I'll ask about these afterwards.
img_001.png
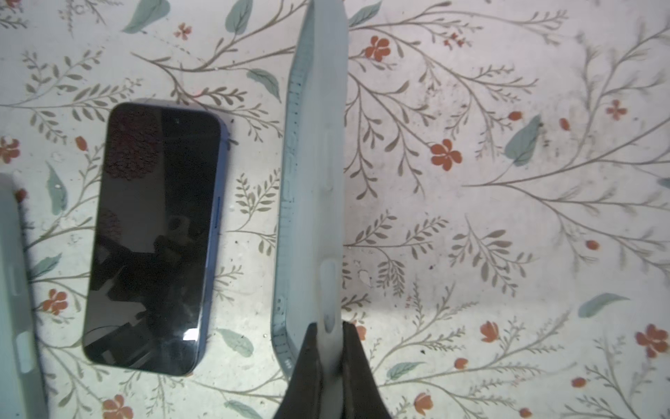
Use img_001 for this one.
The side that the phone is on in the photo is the left.
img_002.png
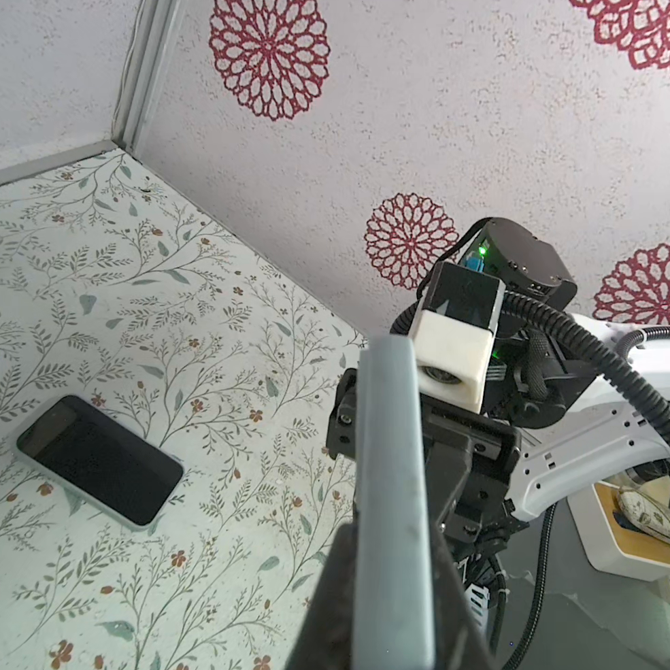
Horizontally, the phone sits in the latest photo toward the left.
